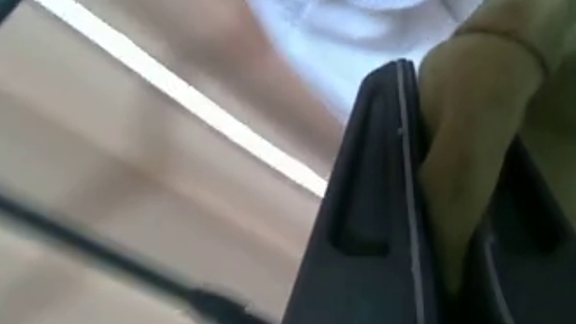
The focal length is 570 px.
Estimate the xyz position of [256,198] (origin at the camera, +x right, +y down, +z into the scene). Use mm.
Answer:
(-38, 46, 765)

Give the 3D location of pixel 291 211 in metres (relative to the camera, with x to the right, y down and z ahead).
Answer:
(0.008, 0.066, 0.808)

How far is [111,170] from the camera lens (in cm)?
66.3

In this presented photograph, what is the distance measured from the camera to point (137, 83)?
633 millimetres

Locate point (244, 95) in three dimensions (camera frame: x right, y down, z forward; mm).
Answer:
(-50, -81, 692)

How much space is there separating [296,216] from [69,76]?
356 mm

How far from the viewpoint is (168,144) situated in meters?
0.680

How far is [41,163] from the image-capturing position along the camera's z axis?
0.635 meters

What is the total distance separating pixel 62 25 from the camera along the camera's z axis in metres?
0.573

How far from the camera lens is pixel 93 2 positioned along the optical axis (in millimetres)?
575

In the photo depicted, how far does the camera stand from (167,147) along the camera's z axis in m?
0.681

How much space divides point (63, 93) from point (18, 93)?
0.128 feet

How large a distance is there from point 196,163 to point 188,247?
0.116 m

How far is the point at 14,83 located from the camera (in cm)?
58.5

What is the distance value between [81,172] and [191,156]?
0.117 meters

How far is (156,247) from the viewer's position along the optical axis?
73.5 centimetres
